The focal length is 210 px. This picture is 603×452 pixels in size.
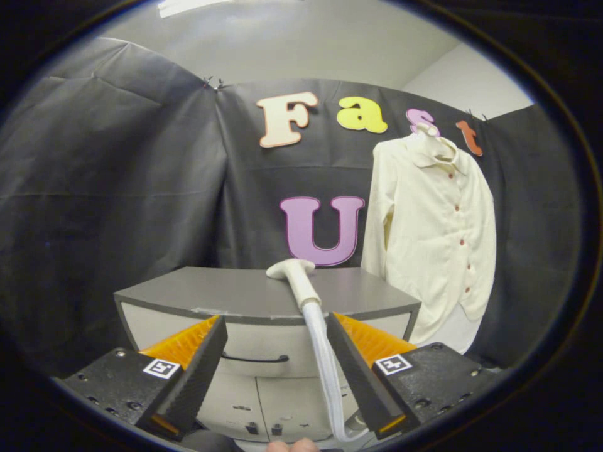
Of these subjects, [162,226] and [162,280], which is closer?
[162,280]

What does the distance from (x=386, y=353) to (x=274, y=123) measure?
0.920 metres

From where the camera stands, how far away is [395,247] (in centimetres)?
42.7

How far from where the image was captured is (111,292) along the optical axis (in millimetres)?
339

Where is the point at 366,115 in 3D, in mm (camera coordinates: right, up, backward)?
(322, 602, -810)

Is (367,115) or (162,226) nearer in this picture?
(162,226)

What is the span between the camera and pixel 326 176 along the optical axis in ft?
2.589

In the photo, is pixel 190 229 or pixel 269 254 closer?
pixel 190 229

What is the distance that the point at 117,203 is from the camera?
0.378m

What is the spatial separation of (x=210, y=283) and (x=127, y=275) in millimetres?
272

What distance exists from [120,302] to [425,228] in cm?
65.3

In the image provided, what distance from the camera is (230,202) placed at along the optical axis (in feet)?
2.402

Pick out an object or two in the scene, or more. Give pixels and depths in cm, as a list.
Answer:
- cream button-front shirt (433, 231): 42.3 cm
- dark curved drawer handle (254, 360): 23.8 cm
- grey table (252, 292): 35.2 cm

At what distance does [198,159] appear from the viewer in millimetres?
632

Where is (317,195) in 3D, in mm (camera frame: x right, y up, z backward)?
(63, 135, -789)

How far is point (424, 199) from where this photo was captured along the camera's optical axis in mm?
436

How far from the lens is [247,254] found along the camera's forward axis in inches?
30.27

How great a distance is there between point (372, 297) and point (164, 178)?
65.5 centimetres
